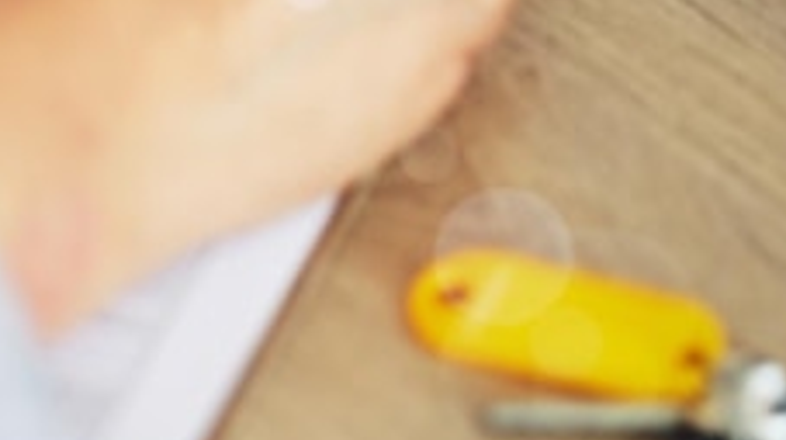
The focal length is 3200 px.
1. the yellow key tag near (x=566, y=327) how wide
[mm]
About 20 mm across.
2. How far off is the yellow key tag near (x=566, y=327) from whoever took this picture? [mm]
550 mm from the camera.
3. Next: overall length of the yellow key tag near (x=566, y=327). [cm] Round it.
Best guess, 5 cm.
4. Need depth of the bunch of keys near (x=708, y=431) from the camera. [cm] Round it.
Close to 53 cm.
